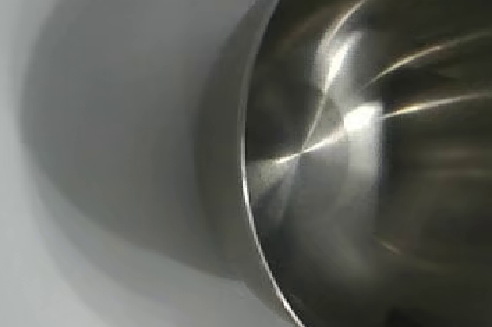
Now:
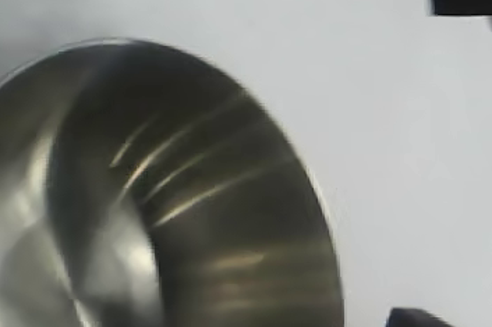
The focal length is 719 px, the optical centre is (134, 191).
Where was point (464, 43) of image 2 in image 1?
out of view
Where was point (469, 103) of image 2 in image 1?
out of view
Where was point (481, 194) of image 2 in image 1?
out of view
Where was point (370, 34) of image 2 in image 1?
out of view
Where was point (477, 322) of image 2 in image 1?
out of view
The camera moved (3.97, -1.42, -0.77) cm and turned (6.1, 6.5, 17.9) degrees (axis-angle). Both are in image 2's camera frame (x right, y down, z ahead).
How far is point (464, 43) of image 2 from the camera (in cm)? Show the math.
Same point in image 1: out of view, so can't triangulate
Depth ≈ 58.0 cm
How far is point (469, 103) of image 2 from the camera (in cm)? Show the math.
Same point in image 1: out of view, so can't triangulate
Depth ≈ 56.1 cm
